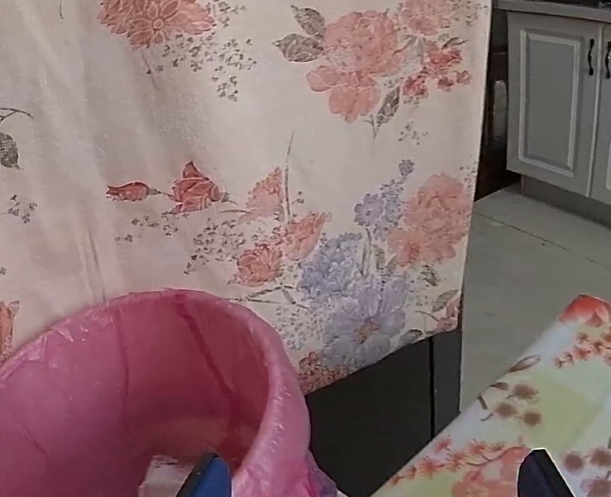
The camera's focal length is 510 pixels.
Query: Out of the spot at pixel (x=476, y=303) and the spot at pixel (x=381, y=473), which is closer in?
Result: the spot at pixel (x=381, y=473)
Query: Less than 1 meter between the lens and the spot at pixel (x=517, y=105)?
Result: Nope.
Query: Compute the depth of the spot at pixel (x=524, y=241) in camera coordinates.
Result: 1.638 meters or so.
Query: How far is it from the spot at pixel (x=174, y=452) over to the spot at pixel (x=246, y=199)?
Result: Straight line: 0.235 meters.
